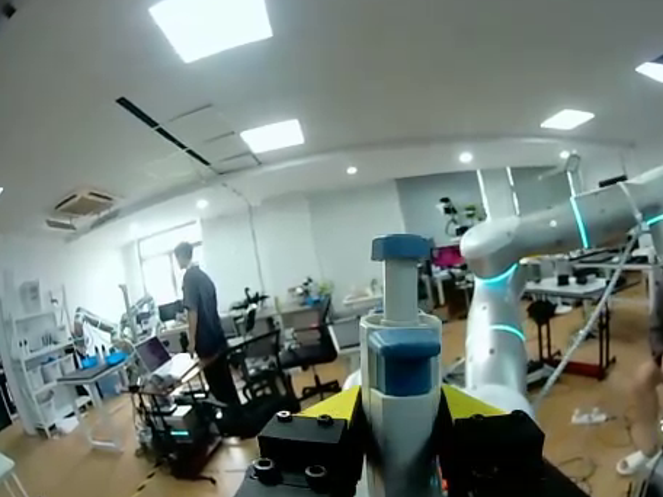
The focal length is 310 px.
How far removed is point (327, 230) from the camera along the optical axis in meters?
5.339

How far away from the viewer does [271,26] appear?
1.425 metres

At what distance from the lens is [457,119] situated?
128.20 inches

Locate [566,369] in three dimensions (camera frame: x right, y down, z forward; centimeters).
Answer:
(184.8, 97.7, 180.8)

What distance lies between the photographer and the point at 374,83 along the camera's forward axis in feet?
7.713

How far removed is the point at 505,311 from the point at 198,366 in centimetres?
207.5

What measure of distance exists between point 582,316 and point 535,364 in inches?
71.88

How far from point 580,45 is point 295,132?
2.798 m

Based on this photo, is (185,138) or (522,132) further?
(522,132)

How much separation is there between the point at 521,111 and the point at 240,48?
10.226ft

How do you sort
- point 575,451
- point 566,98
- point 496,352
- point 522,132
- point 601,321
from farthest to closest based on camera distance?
point 522,132, point 566,98, point 601,321, point 575,451, point 496,352

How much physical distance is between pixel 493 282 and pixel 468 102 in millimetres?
3012

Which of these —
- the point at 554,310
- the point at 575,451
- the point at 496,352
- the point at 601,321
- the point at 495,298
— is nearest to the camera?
the point at 496,352

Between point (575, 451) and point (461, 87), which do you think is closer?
point (575, 451)

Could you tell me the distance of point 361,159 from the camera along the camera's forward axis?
13.504ft

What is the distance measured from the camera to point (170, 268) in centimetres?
538.7

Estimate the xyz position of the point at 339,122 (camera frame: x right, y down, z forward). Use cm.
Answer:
(3.7, -132.7, 308.5)

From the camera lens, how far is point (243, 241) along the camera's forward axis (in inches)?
210.05

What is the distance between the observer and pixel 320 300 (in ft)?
13.033

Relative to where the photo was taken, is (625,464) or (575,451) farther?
(575,451)

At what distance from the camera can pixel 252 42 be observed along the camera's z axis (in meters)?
1.581

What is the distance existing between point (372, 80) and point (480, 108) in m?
1.457

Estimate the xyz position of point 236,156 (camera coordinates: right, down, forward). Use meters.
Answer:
(-1.142, -1.068, 3.383)
